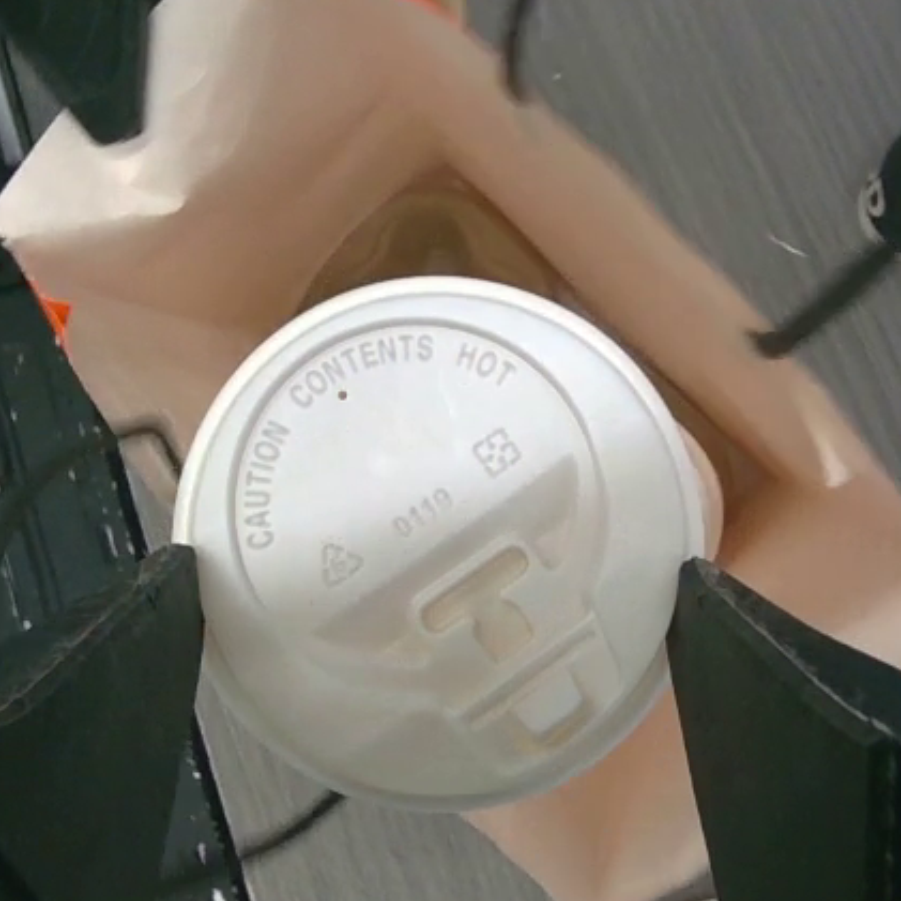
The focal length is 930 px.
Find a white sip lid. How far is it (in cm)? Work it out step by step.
Pixel: (437, 521)
Opposite edges: (361, 796), (508, 288)
Size in pixels = √((508 - 361)² + (796 - 288)²) = 529 px
Physical size ≈ 8.1 cm
Distance from the camera = focal length · physical size / size in pixels = 930 · 8.1 / 529 = 14.2 cm
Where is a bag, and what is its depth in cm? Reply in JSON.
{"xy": [294, 67], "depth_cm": 24.3}
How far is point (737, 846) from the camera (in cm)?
11.3
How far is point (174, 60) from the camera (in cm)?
22.6
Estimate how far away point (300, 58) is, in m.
0.243
